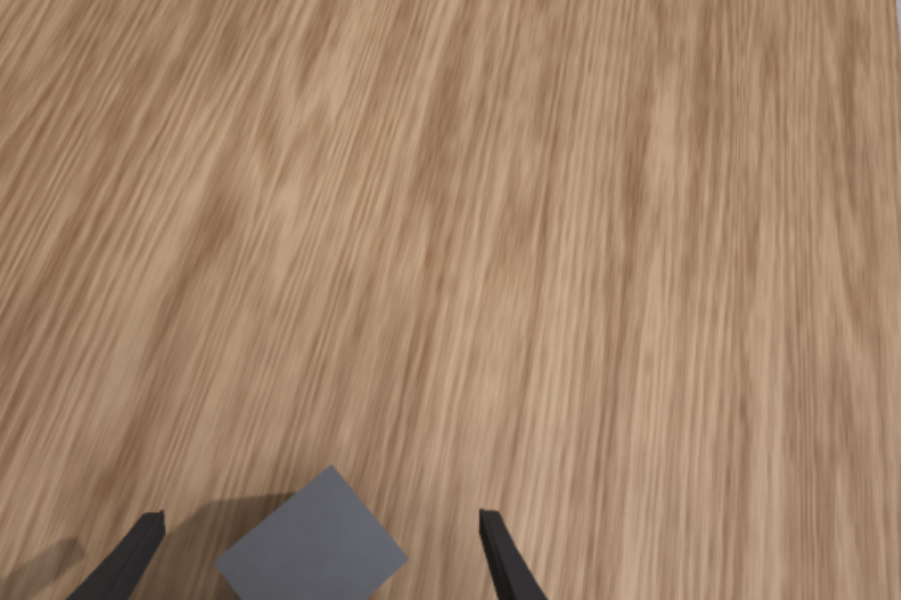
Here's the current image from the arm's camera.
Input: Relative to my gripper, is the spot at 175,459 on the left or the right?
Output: left
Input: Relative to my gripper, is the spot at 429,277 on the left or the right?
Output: right
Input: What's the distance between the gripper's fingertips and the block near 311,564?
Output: 0.9 centimeters away.
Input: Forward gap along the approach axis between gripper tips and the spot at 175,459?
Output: Looks like 3.3 centimeters.
